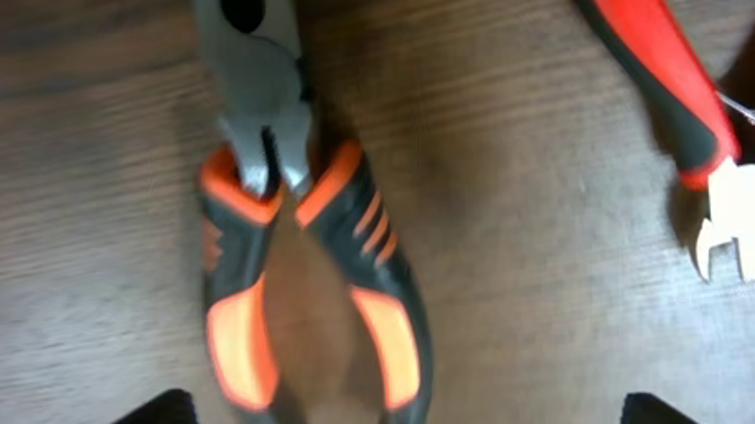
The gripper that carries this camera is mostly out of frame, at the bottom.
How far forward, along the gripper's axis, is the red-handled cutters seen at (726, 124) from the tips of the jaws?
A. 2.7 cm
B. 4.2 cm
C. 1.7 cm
A
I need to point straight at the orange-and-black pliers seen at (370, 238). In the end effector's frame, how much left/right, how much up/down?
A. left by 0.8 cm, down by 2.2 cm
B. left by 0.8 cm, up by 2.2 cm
B
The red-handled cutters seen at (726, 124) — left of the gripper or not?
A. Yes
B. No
B
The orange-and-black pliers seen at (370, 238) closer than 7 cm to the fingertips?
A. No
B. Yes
B
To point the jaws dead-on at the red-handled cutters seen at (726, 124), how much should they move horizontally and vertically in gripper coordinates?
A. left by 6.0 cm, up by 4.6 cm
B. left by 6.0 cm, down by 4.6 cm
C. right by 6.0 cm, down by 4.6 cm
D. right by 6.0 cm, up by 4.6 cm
D
